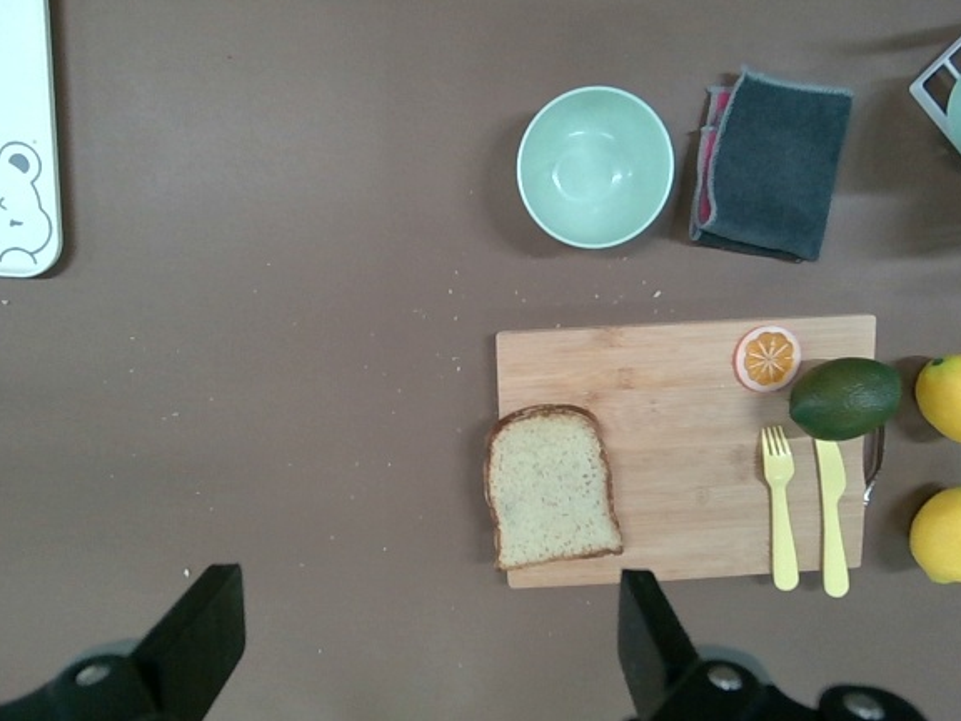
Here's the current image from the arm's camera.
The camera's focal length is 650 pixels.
- the wooden cutting board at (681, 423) separation from fingertips: 0.444 metres
- distance from fingertips to the mint green bowl at (596, 164): 0.431 metres
